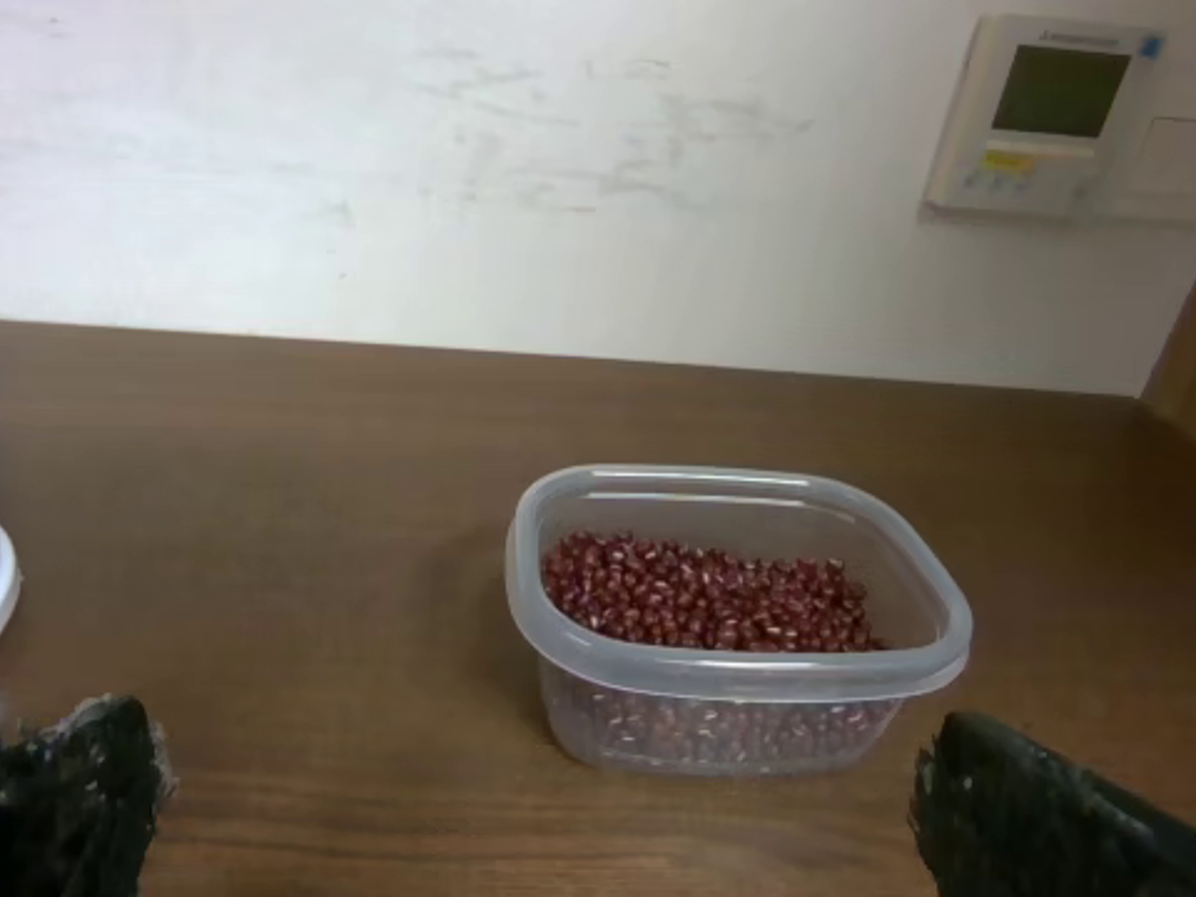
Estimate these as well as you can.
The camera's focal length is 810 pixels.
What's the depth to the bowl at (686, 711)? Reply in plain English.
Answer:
Looking through the camera, the bowl at (686, 711) is about 26.5cm away.
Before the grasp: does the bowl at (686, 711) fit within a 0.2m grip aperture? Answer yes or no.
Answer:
Yes
